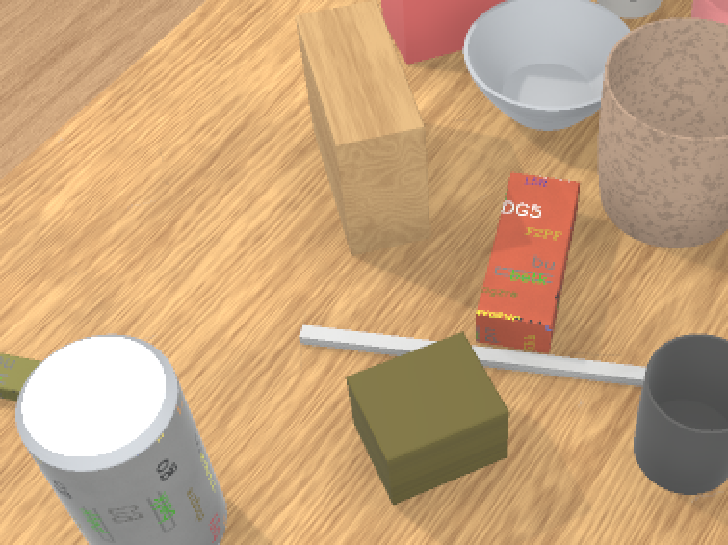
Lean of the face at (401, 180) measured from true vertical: 0°
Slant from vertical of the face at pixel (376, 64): 90°
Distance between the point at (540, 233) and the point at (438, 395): 13.1 centimeters
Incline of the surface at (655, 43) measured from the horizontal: 90°
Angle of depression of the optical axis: 51°
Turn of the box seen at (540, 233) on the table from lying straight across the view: 75°
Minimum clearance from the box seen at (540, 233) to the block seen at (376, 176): 4.1 centimeters
